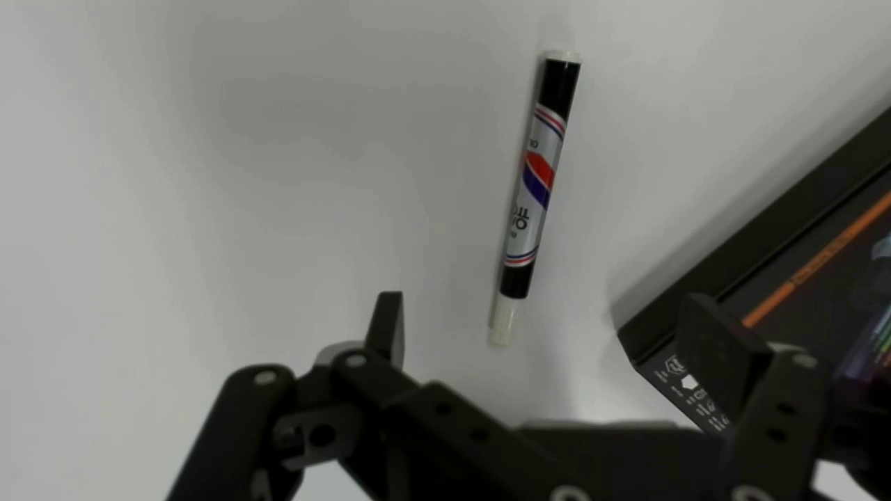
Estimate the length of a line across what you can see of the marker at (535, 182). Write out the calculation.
Physical size ≈ 14.6 cm
Endpoints: (502, 345), (563, 52)
Size in pixels = sqrt((563 - 502)^2 + (345 - 52)^2) = 299 px
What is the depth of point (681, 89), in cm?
22.8
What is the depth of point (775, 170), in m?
0.238
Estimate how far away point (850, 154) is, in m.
0.224
